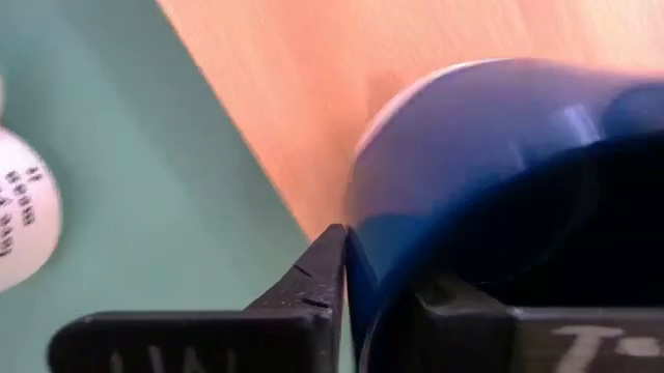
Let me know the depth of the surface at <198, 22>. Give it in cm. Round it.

15 cm

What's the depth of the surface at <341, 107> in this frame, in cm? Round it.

16 cm

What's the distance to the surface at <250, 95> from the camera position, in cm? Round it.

15 cm

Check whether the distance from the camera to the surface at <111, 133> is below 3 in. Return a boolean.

False

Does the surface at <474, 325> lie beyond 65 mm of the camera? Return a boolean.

False

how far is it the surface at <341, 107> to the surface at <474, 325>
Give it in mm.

126 mm

